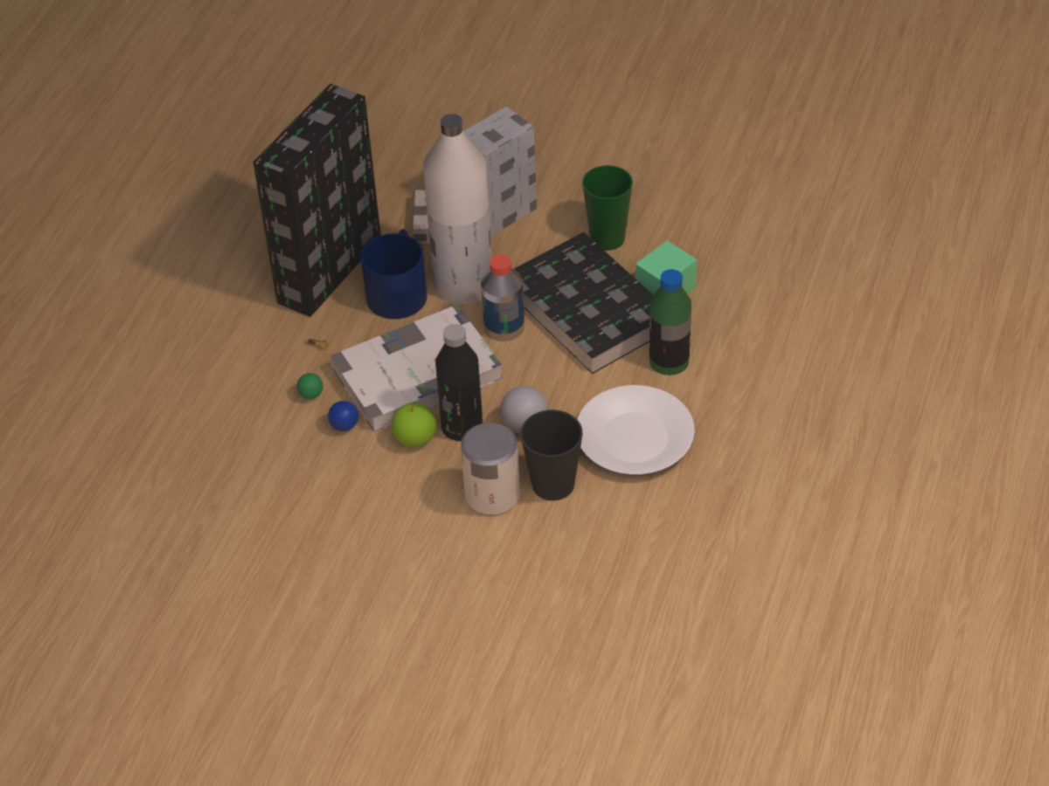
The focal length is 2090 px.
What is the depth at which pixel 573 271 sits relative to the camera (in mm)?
3053

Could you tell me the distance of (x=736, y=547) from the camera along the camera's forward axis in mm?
2743

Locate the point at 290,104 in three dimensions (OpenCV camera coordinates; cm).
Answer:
(-37.7, -46.6, 337.9)

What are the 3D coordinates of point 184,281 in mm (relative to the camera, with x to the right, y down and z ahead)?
(-504, -166, 3111)

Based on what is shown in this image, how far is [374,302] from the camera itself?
3.033m

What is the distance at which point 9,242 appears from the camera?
3.181 meters

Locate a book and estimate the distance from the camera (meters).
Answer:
(587, 301), 3.010 meters

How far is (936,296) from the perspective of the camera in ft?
9.975

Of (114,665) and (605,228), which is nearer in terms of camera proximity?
(114,665)

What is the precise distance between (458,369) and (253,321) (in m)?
0.414

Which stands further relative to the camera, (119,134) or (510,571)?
(119,134)

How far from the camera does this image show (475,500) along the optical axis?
2776mm

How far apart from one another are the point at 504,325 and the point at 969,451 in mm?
671

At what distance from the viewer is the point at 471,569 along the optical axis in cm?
273.2

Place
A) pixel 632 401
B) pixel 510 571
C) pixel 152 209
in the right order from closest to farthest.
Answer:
1. pixel 510 571
2. pixel 632 401
3. pixel 152 209

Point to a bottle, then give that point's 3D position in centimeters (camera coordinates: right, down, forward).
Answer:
(457,213), at (-9.3, -25.1, 292.9)

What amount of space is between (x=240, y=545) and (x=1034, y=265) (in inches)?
48.34

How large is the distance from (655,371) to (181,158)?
0.869 meters

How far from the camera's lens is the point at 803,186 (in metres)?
3.208
